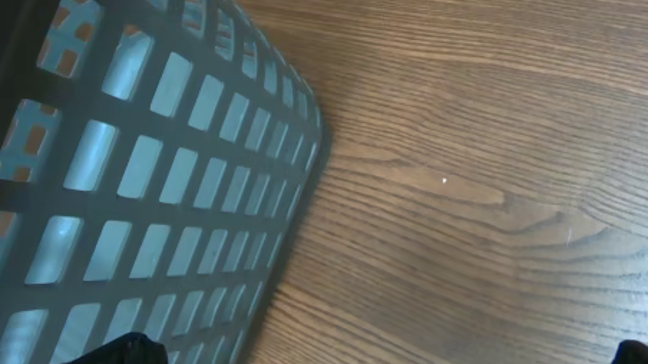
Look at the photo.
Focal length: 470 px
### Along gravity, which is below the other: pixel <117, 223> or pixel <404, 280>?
pixel <404, 280>

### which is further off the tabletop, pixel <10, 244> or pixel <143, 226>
pixel <10, 244>

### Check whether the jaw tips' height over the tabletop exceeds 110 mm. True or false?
true

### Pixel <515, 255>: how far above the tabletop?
0 mm

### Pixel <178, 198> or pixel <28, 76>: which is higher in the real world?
pixel <28, 76>

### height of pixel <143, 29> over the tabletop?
210 mm

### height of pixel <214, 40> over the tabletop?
173 mm

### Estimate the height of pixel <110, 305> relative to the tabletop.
175 mm

